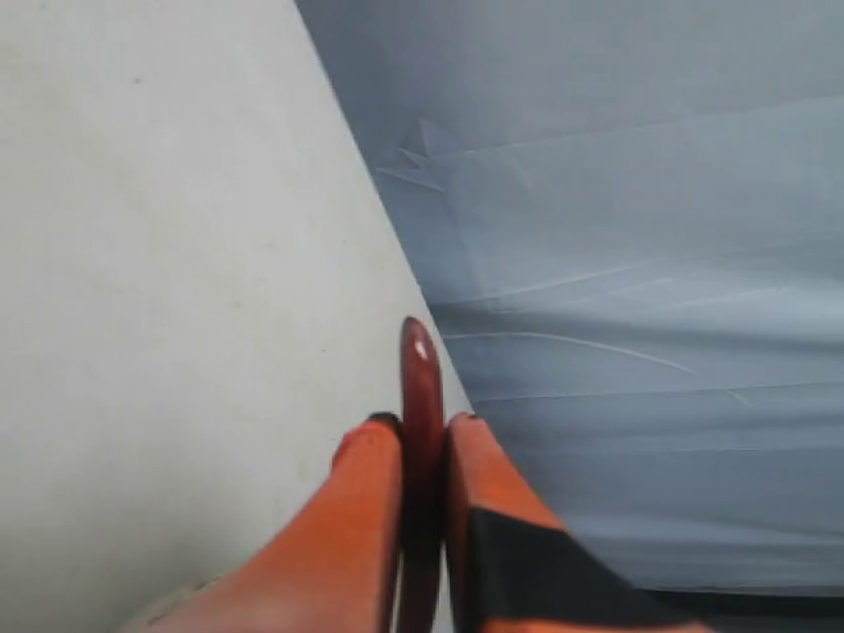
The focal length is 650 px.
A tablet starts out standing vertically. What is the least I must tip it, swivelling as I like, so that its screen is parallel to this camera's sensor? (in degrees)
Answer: About 13 degrees
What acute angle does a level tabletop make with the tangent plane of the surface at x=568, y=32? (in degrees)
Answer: About 89 degrees
